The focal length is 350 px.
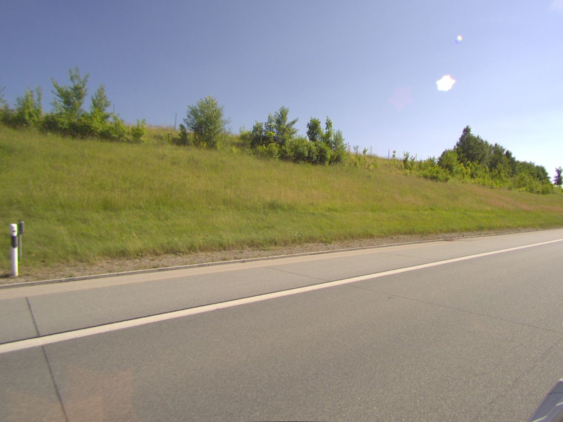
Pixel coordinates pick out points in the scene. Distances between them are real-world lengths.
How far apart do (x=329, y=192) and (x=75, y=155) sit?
13.3 m

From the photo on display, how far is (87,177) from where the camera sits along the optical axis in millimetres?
13067

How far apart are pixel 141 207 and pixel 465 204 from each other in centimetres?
2784

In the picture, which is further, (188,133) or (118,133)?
(188,133)

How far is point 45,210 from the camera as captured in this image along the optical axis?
1071 centimetres

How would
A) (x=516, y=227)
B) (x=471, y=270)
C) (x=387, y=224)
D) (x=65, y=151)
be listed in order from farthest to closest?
1. (x=516, y=227)
2. (x=387, y=224)
3. (x=65, y=151)
4. (x=471, y=270)

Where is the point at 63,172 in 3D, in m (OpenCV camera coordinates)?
(-7.82, -1.35, 12.78)

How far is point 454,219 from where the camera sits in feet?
80.0

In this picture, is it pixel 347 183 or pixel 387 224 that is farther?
pixel 347 183

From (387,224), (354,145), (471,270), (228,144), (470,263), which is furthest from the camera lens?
(354,145)

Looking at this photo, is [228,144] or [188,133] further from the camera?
[228,144]

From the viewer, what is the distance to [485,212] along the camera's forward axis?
30659mm

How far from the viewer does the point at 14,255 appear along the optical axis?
7.67m

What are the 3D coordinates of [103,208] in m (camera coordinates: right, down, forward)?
(-5.93, -0.09, 11.86)

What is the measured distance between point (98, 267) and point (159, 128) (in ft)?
61.3

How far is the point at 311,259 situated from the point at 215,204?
581 centimetres

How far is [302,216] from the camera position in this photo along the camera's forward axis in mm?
16262

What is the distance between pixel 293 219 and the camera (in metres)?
15.7

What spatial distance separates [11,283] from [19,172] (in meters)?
6.59

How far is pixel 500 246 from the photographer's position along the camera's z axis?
14.0 m

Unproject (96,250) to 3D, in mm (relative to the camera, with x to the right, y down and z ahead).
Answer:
(-4938, 1014, 9472)

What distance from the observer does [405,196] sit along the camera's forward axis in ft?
85.8

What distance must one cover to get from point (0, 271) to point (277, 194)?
11491 millimetres
